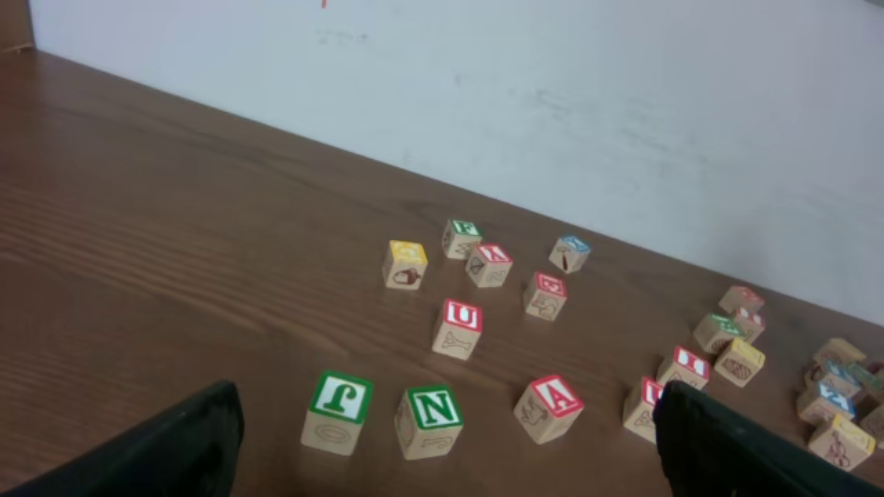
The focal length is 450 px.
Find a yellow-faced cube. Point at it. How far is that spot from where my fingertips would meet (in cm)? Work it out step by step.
Where the fingertips would meet: pixel (439, 408), depth ~ 9.5 cm
Yellow-faced cube: pixel (404, 269), depth ~ 38.7 cm
Ahead = object depth - fingertip depth = 38.7 - 9.5 = 29.2 cm
Right of the fingertips ~ -3.4 cm
Down from the fingertips ~ -1.6 cm
Straight-line distance = sqrt(ahead**2 + right**2 + down**2) = sqrt(29.2**2 + (-3.4)**2 + (-1.6)**2) = 29.4 cm
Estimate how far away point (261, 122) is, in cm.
60.1
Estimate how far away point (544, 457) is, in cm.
29.7
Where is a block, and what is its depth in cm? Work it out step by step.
Position in the image: (341, 398)
Edges: (326, 451), (347, 375)
Size in the image = sqrt((347 - 326)**2 + (451 - 375)**2) = 79 px
True size ~ 4.3 cm
Depth = focal length * true size / size in the image = 450 * 4.3 / 79 = 24.5 cm
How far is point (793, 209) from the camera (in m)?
0.608
